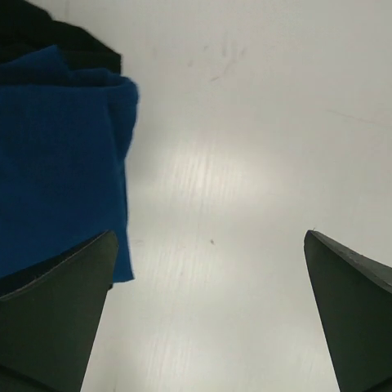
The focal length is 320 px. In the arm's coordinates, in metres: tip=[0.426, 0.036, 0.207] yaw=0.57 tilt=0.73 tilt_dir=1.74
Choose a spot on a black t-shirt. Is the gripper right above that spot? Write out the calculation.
Black t-shirt: pixel (49, 33)
Spot straight below the gripper: (150, 178)
Offset right in the picture ≈ -0.080 m
Offset up in the picture ≈ 0.126 m
Picture right, in the arm's axes = (cos(yaw), sin(yaw)) = (cos(0.57), sin(0.57)) = (0.842, 0.540)
Picture up, in the arm's axes = (-sin(yaw), cos(yaw)) = (-0.540, 0.842)
Move = offset right × picture right + offset up × picture up = -0.080 × (0.842, 0.540) + 0.126 × (-0.540, 0.842) = (-0.135, 0.063) m
Goal = tip + move = (0.426, 0.036) + (-0.135, 0.063) = (0.291, 0.099) m
Distance to move = √((-0.135)² + 0.063²) = 0.149 m
Lined up (within 0.02 m)? 0.149 ≥ 0.02, so no
